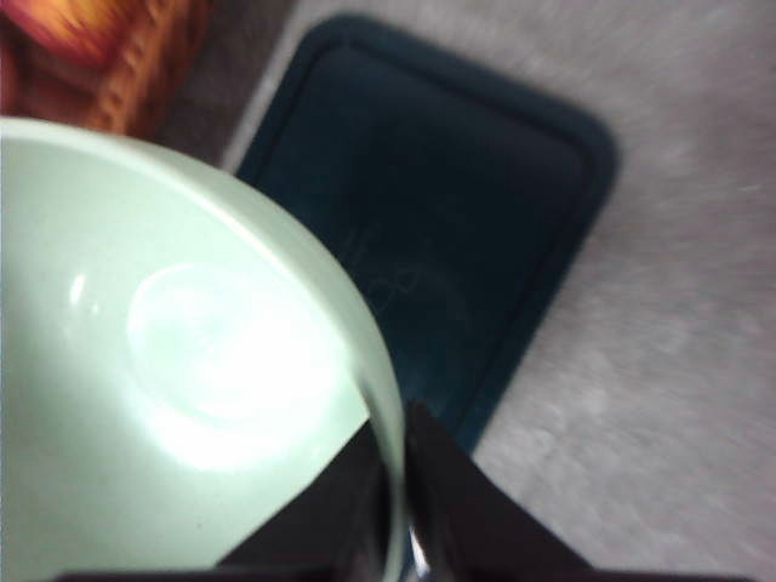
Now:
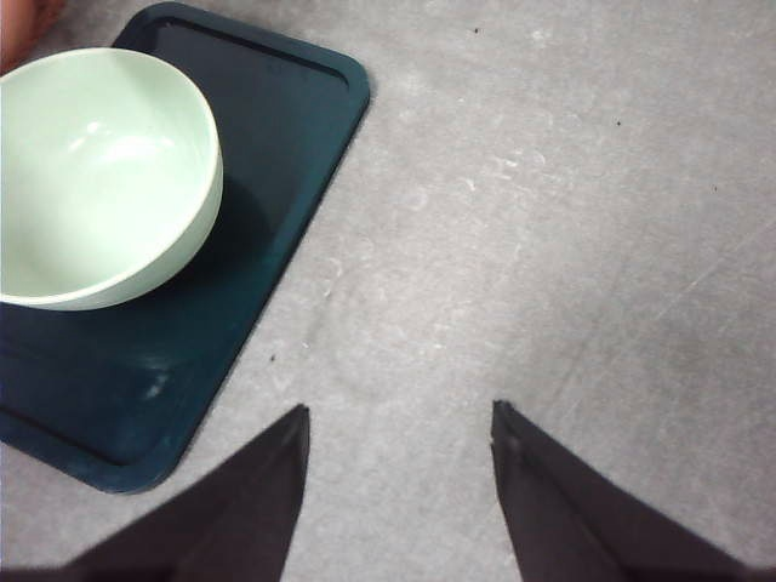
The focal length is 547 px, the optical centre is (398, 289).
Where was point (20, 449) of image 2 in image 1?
out of view
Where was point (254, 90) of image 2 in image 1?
[458, 160]
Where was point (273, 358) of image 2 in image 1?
hidden
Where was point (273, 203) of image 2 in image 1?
[483, 328]
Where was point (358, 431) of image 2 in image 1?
out of view
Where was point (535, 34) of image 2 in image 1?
out of view
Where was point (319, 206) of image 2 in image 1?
[539, 334]
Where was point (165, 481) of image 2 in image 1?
out of view
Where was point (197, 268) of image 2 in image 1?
hidden
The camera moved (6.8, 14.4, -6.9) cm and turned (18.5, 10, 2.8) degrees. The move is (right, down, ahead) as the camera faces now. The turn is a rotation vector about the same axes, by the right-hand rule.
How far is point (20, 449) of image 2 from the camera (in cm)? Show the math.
In image 1: out of view, so can't triangulate
Estimated depth: about 25.7 cm
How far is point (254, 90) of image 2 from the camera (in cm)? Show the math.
In image 1: (458, 160)
Lens distortion: small
Corrected for the turn = (458, 160) rotated by (-18.5, -10, -2.8) degrees = (359, 339)
Shift in y = 339 - 90 = 249 px
Pixels from centre = 339 - 289 = 50 px
Depth = (focal length * move down - pixels from centre * move ahead) / shift = (547 * 14.4 - 50 * (-6.9)) / 249 = (7876.8 - (-345)) / 249 = 8221.8 / 249 = 33.0 cm
